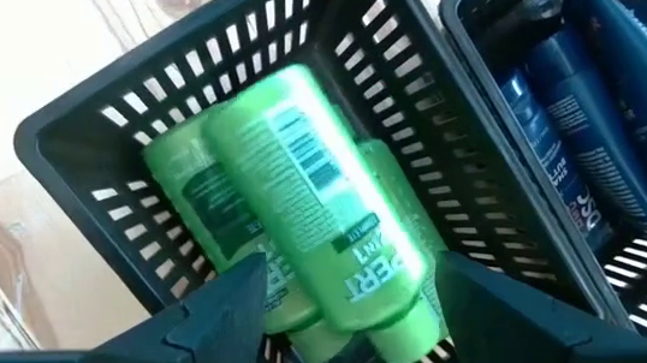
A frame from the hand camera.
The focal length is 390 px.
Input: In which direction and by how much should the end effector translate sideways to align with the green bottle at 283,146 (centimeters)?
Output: Left 2.2 cm.
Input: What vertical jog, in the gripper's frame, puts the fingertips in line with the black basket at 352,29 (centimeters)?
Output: Up 6.3 cm.
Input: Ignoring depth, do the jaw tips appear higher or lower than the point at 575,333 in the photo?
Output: Higher.
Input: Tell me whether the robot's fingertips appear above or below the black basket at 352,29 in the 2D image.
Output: Below.
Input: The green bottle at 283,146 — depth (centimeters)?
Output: 11.5 cm.
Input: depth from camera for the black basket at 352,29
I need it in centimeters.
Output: 13.7 cm.
